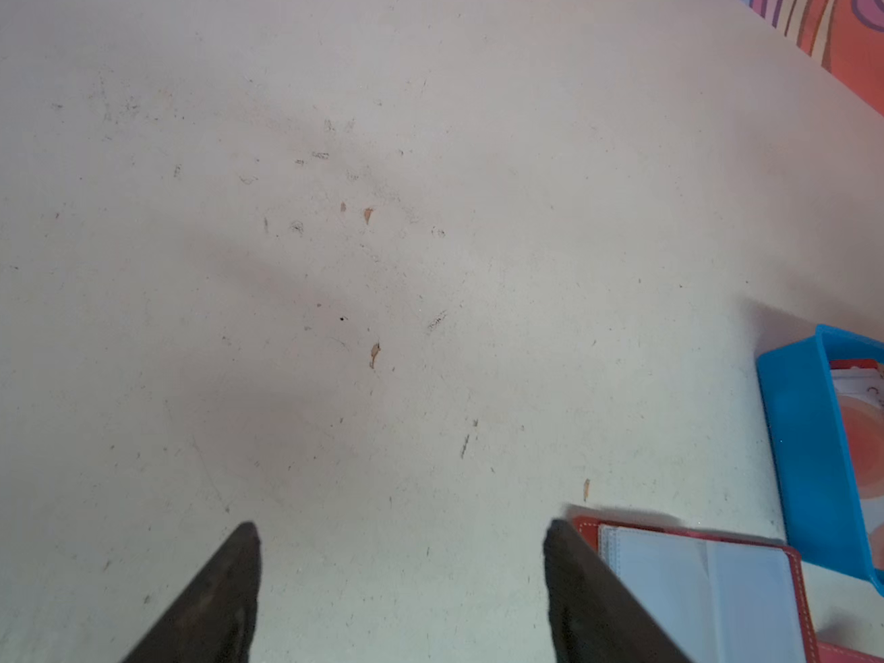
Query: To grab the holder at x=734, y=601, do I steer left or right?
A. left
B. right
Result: B
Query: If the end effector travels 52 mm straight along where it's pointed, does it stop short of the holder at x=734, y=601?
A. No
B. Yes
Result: B
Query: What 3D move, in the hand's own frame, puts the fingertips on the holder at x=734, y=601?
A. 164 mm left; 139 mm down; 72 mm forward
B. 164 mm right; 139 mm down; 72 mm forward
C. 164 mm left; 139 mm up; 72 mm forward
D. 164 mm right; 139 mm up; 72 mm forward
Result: B
